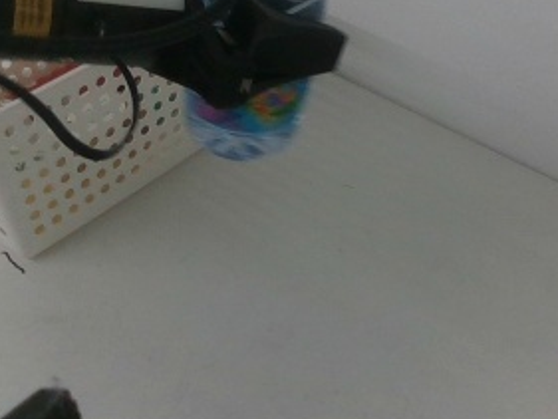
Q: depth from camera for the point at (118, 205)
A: Close to 749 mm.
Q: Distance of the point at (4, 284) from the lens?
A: It's 687 mm away.
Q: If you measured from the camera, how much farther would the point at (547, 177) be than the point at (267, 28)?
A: Roughly 370 mm farther from the camera.
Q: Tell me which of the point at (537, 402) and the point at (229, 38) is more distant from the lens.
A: It would be the point at (537, 402).
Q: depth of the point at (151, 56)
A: 400 mm, roughly.
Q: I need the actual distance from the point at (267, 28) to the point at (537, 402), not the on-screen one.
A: Looks like 345 mm.
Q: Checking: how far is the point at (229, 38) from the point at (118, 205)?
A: roughly 370 mm
